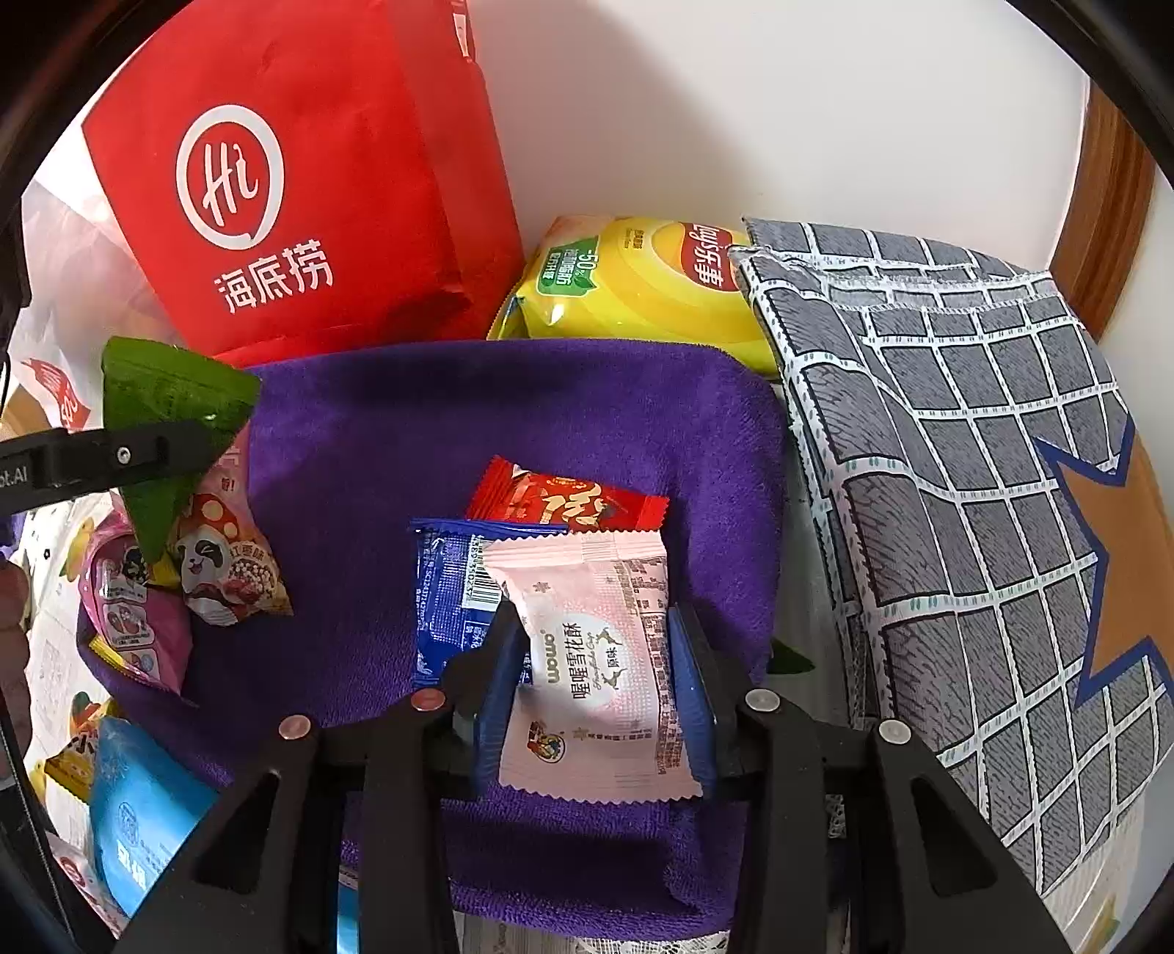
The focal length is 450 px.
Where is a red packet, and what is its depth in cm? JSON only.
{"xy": [565, 500], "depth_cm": 15.5}
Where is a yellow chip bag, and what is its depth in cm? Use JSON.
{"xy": [646, 287], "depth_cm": 20.0}
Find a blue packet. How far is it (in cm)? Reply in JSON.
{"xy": [447, 595], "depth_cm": 13.2}
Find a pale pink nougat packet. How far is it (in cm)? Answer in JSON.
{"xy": [602, 660], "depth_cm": 10.2}
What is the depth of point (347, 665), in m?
0.14
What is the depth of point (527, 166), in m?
0.23
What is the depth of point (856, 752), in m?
0.06
